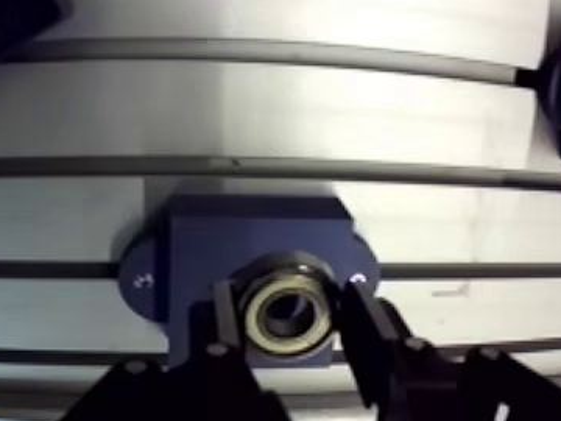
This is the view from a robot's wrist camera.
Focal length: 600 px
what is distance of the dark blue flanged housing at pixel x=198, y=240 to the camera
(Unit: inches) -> 9.3 inches.
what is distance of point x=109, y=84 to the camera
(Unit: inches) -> 9.1 inches.
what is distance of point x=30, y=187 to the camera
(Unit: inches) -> 9.5 inches.
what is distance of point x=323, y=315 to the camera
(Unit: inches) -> 7.1 inches.
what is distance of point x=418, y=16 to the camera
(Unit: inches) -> 9.5 inches.
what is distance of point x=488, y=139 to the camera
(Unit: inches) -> 10.6 inches.
